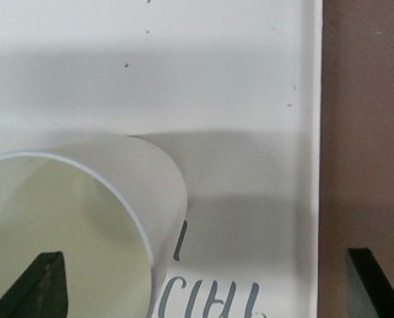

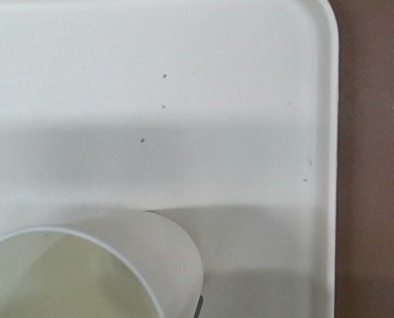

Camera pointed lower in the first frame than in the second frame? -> yes
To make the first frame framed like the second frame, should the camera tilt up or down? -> up
